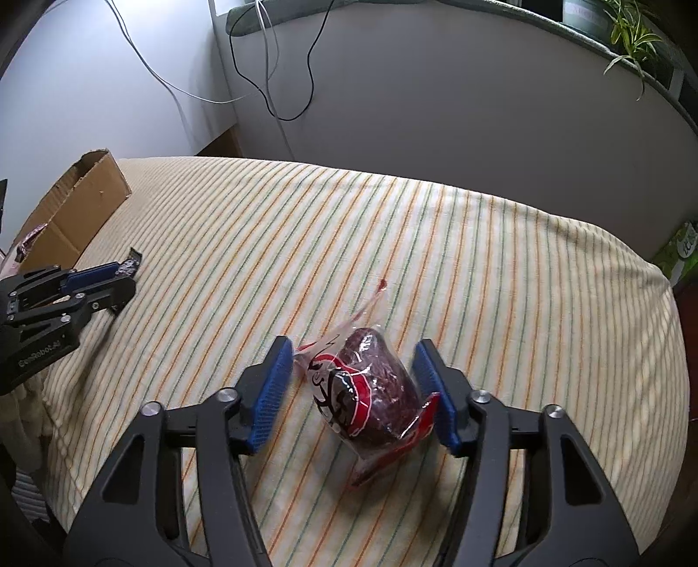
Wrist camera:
**I'm trying to figure out if the spot at (462, 62) or the spot at (148, 384) is closer to the camera. Which?**
spot at (148, 384)

**I'm trying to figure out if the spot at (536, 191) or the spot at (313, 167) is closer to the camera. Which?**
spot at (313, 167)

**I'm trying to figure out if the spot at (283, 251) or the spot at (525, 358) is closer to the camera. Which?**
spot at (525, 358)

**Estimate how far from the lens the spot at (271, 122) is. Measure in cm. A rough figure will do.**
55

**Tell me the distance between the spot at (271, 122) and the spot at (313, 167). Measure in cm. A rough figure will do.**
46

